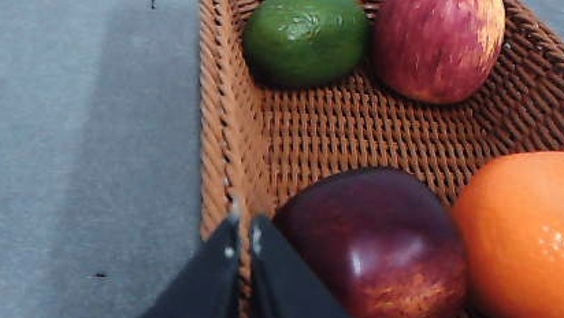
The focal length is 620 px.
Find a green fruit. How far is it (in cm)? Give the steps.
Position in the image: (305, 36)
Opposite edges: (244, 46), (370, 27)
Span in pixels = sqrt((370 - 244)**2 + (46 - 27)**2) = 127 px
Actual span ~ 7.4 cm
Depth = focal length * actual span / span in pixels = 620 * 7.4 / 127 = 36.1 cm
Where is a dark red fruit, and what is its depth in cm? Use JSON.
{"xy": [383, 250], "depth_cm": 19.2}
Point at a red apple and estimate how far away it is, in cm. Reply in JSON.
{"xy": [438, 36], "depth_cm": 33.0}
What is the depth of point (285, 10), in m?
0.337
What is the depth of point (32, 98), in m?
0.350
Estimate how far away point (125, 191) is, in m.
0.296
